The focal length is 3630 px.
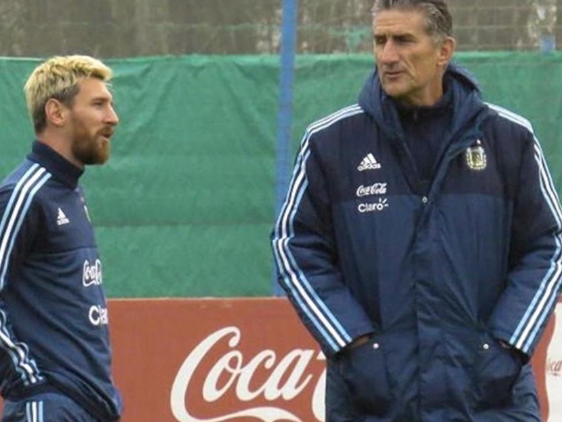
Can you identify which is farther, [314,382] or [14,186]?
[314,382]

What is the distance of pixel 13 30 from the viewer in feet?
97.0

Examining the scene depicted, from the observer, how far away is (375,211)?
9.80 metres

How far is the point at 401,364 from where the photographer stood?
9.61 meters

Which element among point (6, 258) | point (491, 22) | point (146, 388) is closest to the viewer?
point (6, 258)

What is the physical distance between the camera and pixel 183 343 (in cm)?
2126

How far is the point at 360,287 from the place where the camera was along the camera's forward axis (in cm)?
991

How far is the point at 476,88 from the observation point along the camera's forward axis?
33.3ft

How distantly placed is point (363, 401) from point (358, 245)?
43 centimetres

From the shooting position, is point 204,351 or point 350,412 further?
point 204,351

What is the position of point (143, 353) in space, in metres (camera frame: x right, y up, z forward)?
(-0.80, -0.83, 21.15)

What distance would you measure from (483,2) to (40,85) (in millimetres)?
16651

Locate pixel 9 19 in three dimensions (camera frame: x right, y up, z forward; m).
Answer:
(-2.22, 1.57, 29.66)

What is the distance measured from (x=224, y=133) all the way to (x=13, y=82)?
1739 mm

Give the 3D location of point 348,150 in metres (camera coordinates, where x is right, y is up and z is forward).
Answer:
(0.19, 0.17, 9.96)

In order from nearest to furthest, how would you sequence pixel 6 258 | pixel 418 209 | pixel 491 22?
pixel 418 209 < pixel 6 258 < pixel 491 22

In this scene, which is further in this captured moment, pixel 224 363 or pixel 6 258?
pixel 224 363

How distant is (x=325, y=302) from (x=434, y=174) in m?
0.46

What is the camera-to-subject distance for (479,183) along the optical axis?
32.3 feet

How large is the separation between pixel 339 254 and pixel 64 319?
8.23 ft

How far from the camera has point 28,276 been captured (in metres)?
12.4

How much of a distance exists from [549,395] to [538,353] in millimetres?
265

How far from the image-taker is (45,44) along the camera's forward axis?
97.1 ft
